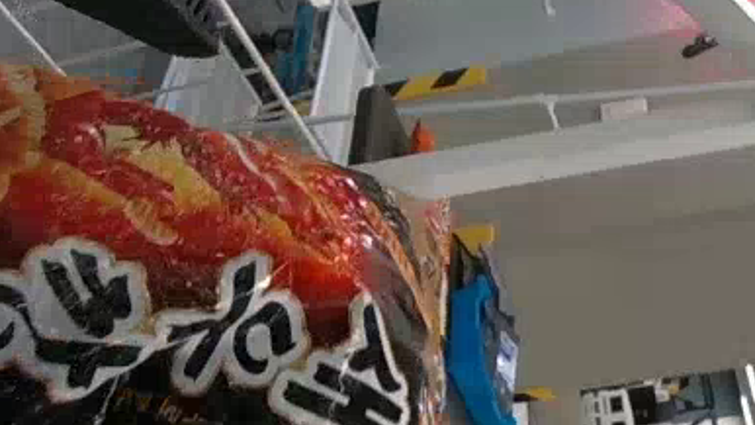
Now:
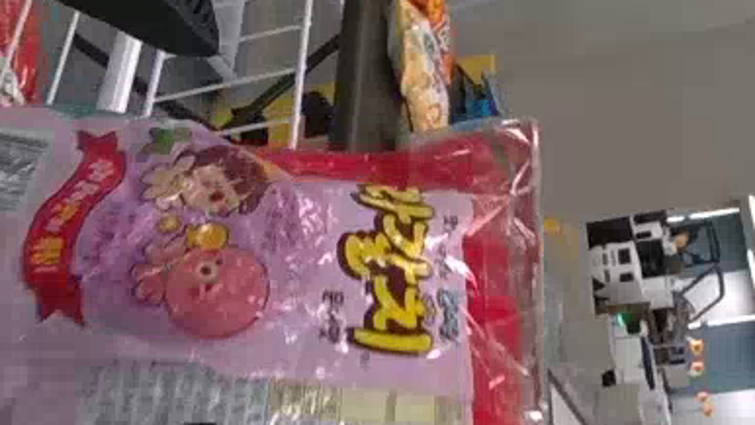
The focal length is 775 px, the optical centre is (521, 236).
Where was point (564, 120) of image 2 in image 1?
[562, 289]
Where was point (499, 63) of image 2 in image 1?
[498, 235]
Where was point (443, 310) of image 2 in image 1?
out of view
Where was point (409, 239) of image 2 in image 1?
out of view
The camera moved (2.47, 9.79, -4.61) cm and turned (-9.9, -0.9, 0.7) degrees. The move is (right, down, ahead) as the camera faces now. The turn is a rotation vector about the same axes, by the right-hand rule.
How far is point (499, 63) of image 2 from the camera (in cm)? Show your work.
Same point in image 1: (498, 235)
Lens distortion: small
With the camera's turn undone = (498, 235) rotated by (9.9, 0.9, -0.7) degrees = (509, 100)
Parallax in y = 100 − 63 = 37 px
Pixels from centre = 100 − 236 = -136 px
Depth = (focal length × move down − pixels from centre × move ahead) ÷ parallax = (775 × 9.79 − (-136) × (-4.61)) ÷ 37 = (7587.25 − 626.96) ÷ 37 = 6960.29 ÷ 37 = 188.1 cm
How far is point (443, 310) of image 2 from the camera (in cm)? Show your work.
Same point in image 1: out of view, so can't triangulate
Depth ≈ 22.8 cm
